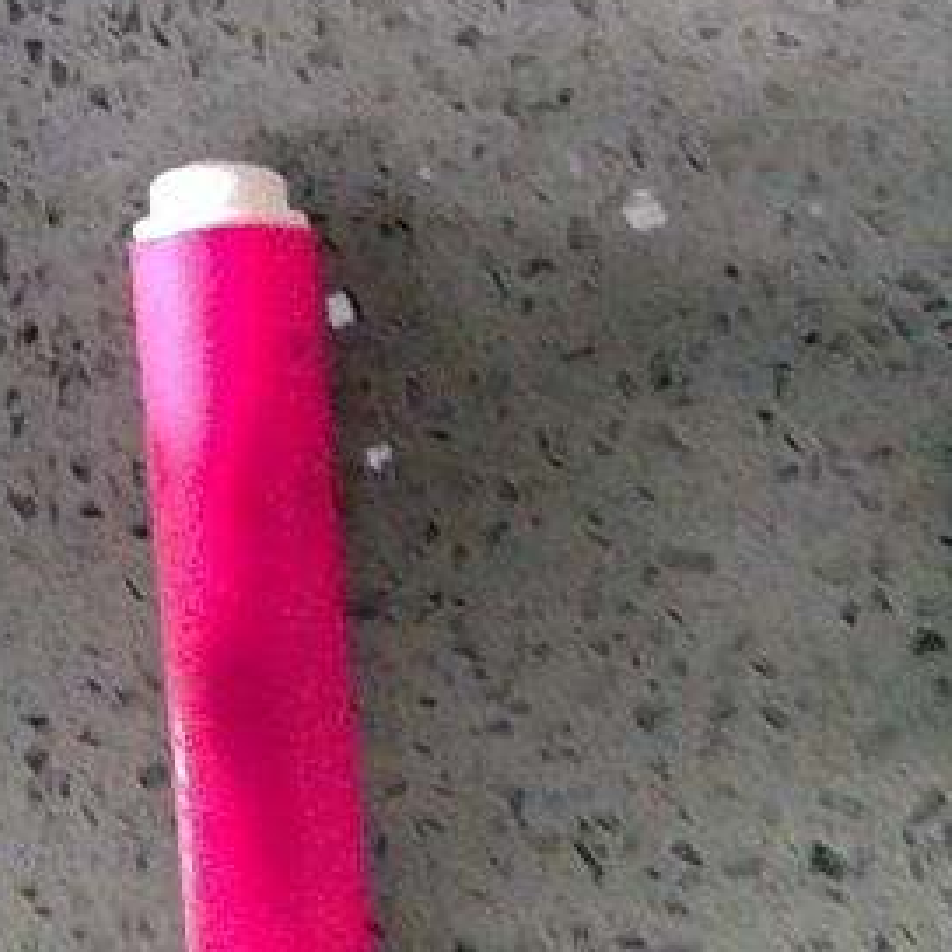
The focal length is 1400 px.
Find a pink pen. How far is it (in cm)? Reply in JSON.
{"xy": [260, 775], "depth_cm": 11.2}
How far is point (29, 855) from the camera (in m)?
0.126
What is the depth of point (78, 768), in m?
0.126
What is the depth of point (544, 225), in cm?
12.4
